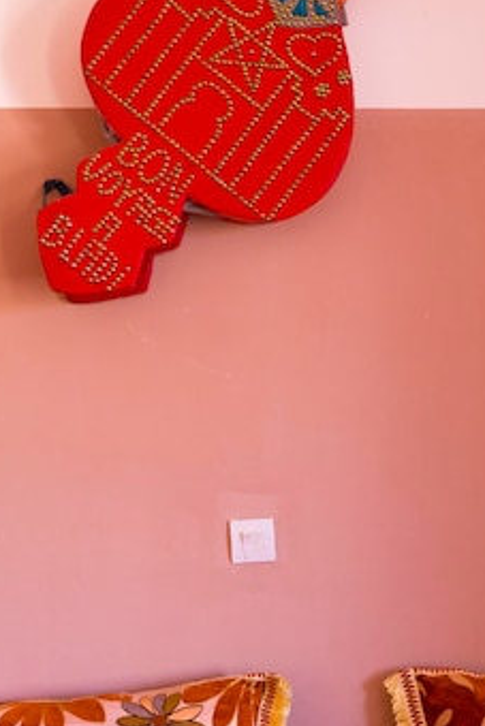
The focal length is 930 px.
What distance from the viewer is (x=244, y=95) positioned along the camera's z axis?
1.71 m

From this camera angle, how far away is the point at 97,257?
5.38 ft

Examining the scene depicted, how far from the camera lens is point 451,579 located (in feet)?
5.75

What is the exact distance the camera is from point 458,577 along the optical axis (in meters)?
1.75

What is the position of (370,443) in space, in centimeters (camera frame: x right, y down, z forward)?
(24, 15, 177)

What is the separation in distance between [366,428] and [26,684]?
799 mm

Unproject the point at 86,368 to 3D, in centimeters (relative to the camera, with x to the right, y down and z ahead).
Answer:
(-30, 1, 176)

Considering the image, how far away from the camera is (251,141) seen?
170 cm

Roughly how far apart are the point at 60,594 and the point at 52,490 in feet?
0.65

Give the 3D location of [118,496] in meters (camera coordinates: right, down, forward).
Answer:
(-0.23, 0.25, 1.74)

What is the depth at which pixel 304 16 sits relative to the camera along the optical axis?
5.66 feet

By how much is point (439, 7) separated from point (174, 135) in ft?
1.91

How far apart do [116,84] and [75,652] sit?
1044 mm

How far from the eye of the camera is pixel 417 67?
5.94 ft

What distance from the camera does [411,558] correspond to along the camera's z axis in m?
1.75

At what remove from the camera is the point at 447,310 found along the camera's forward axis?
179cm

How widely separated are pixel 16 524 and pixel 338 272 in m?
0.78

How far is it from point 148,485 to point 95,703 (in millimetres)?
400
